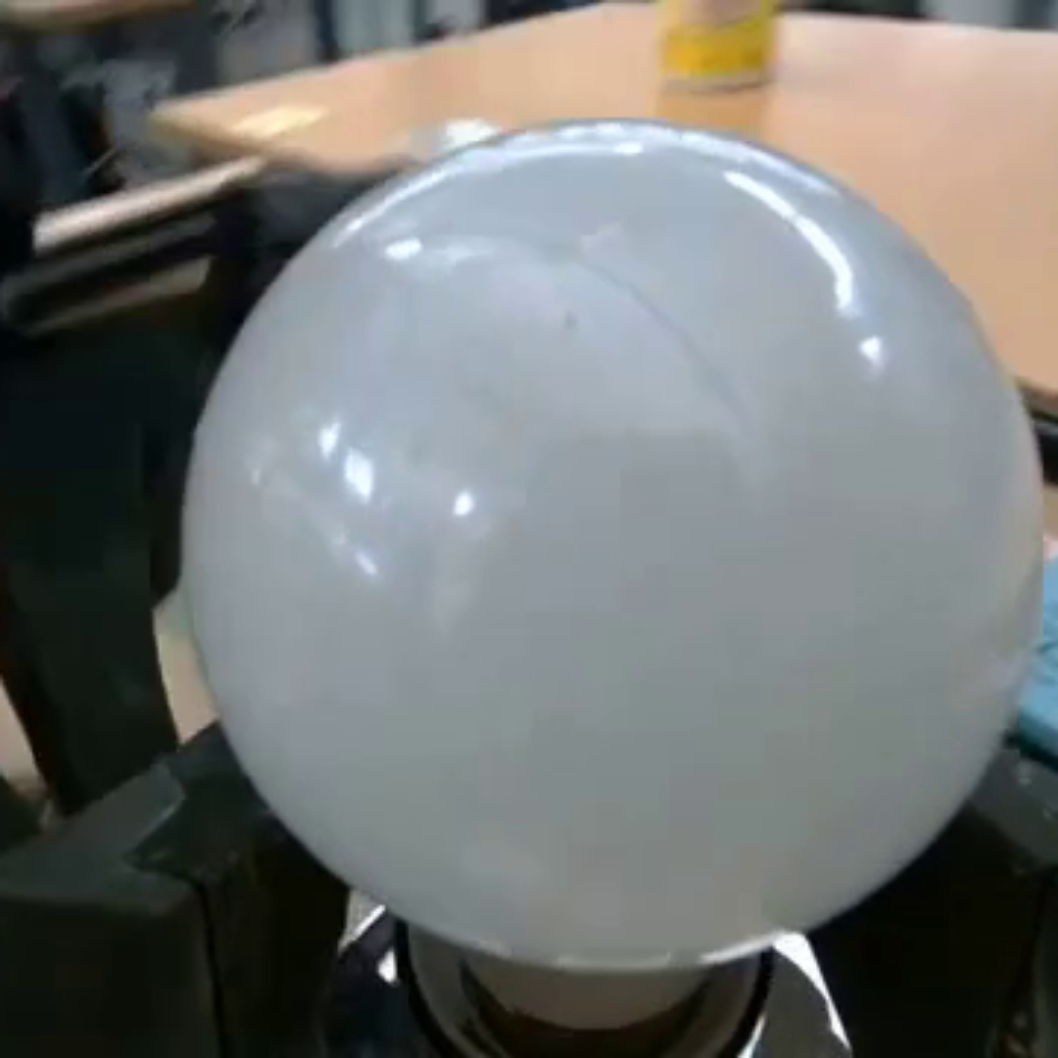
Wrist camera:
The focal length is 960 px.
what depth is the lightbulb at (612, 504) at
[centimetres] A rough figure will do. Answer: Around 6 centimetres.
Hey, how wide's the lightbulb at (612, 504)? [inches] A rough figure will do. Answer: I'd estimate 2 inches.
